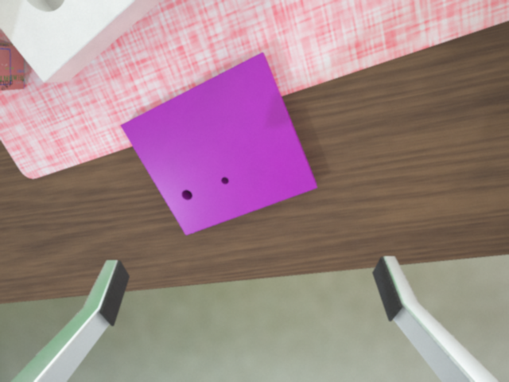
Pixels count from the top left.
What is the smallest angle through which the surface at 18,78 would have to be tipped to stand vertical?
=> 0 degrees
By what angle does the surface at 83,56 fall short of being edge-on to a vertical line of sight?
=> 0 degrees
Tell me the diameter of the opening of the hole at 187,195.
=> 0.3in
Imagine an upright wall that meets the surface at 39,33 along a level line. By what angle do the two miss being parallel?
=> 90 degrees
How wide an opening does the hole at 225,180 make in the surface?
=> 0.2in
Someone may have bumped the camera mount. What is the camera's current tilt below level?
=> 66 degrees
